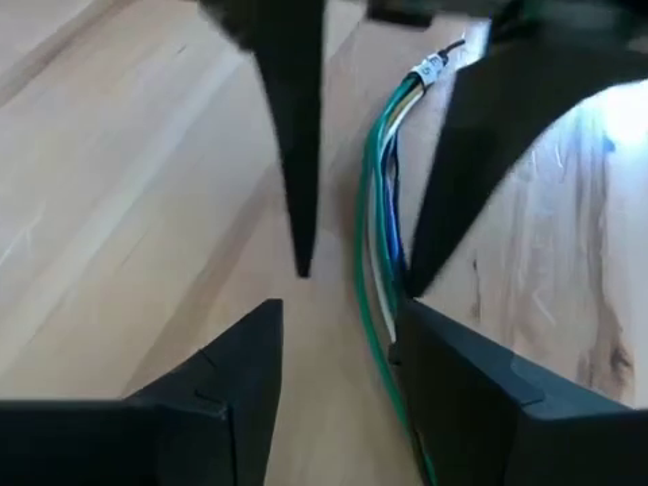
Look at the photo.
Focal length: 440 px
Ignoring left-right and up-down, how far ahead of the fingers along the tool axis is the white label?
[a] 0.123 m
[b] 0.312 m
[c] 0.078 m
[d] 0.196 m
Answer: [a] 0.123 m
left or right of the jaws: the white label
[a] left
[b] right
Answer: [b] right
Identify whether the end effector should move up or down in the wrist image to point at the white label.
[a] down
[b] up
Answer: [b] up
